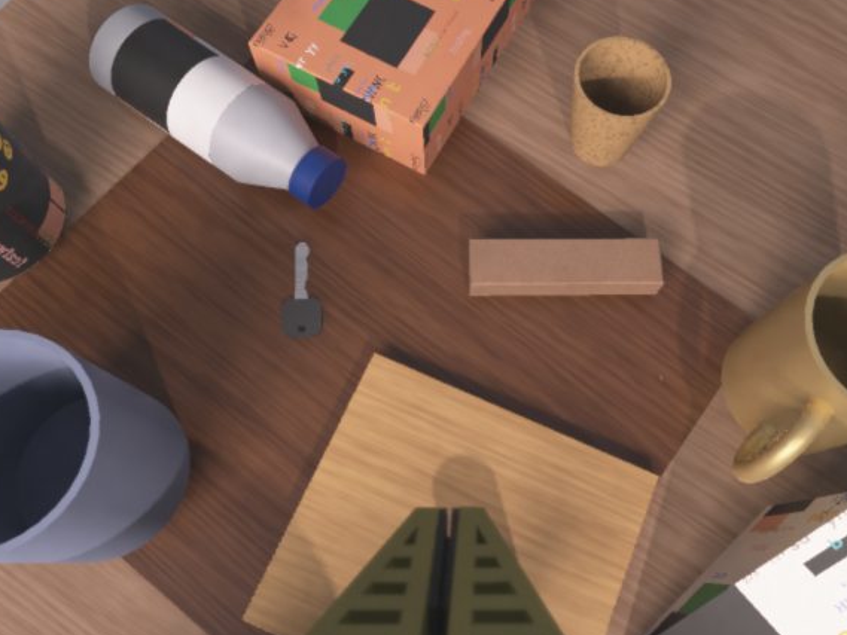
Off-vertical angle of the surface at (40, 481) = 90 deg
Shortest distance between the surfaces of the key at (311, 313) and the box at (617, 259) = 3.0 inches
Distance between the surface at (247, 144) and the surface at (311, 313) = 3.5 inches
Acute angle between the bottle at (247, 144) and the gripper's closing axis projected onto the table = 35 deg
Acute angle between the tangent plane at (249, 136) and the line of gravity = 57 deg
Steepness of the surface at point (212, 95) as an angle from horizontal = 9 deg
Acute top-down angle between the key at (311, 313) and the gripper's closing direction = 86 deg
